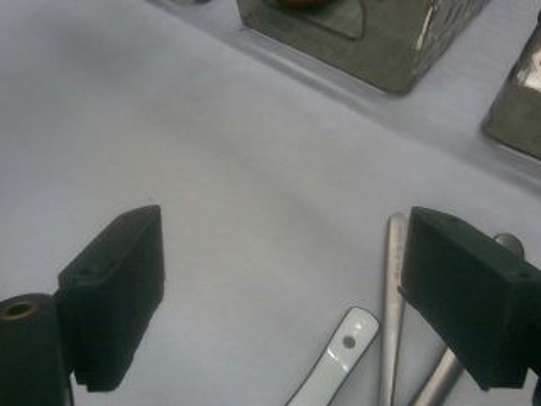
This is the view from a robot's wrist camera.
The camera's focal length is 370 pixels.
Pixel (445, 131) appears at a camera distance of 0.231 m.
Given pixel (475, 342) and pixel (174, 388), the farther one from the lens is pixel (174, 388).
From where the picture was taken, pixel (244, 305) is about 0.199 m away.
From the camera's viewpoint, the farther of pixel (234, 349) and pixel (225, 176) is pixel (225, 176).
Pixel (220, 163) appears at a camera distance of 0.242 m.
